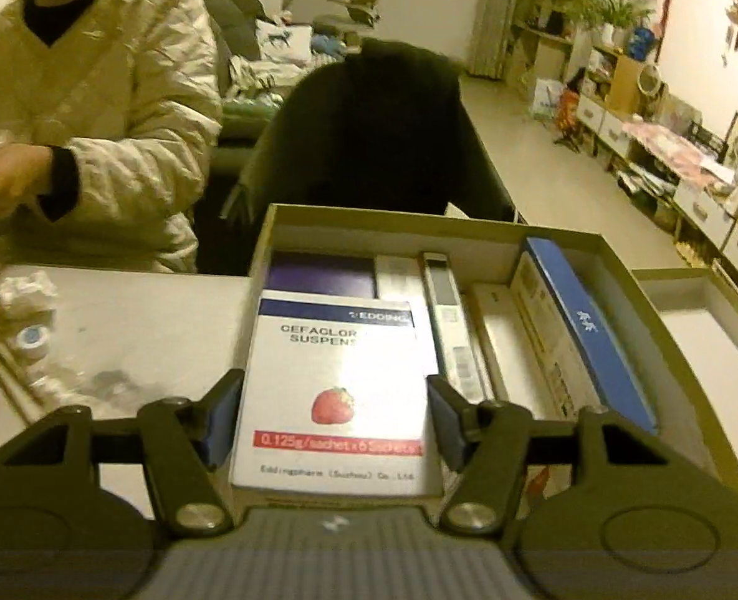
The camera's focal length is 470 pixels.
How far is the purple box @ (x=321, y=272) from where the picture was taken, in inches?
Approx. 11.0 in
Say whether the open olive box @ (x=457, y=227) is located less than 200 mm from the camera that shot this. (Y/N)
N
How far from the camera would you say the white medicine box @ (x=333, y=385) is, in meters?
Approx. 0.131 m
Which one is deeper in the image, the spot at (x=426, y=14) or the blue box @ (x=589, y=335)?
The spot at (x=426, y=14)
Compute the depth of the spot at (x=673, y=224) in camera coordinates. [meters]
Approx. 2.179 m
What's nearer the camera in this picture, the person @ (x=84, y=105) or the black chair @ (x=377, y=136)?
The person
